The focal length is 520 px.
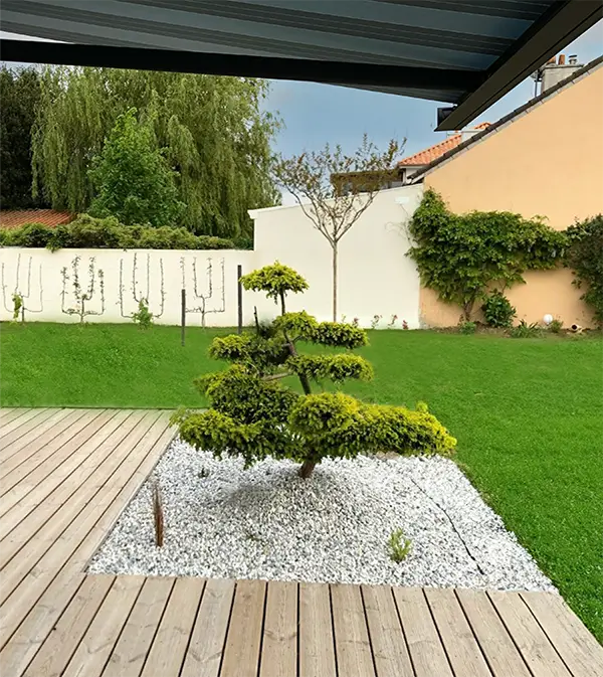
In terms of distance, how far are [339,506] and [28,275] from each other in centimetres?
684

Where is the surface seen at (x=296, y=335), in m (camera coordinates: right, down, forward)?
(-0.02, -0.02, 2.65)

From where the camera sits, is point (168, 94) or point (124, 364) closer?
point (124, 364)

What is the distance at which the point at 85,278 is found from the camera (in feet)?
25.3

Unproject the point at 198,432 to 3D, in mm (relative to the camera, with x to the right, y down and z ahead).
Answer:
(-443, 402, 2234)

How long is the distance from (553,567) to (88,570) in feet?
6.28

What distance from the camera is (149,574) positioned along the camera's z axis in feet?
6.73

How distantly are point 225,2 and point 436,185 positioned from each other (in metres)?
7.28

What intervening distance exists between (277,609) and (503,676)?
0.75m

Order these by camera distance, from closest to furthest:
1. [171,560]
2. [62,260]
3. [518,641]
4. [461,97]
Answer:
[461,97] → [518,641] → [171,560] → [62,260]

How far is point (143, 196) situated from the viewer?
9992 mm

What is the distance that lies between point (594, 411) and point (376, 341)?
2.97 m

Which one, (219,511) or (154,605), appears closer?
(154,605)

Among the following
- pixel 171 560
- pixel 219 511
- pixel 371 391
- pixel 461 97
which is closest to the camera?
pixel 461 97

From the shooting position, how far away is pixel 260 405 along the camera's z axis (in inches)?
96.7

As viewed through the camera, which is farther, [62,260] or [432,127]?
[62,260]

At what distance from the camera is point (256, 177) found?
37.3 ft

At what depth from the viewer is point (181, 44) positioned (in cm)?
154

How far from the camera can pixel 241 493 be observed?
273 centimetres

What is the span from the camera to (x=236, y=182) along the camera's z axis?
36.1ft

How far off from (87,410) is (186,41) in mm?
3757

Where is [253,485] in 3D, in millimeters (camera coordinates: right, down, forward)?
(-259, 796, 2818)

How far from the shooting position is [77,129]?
10969 millimetres
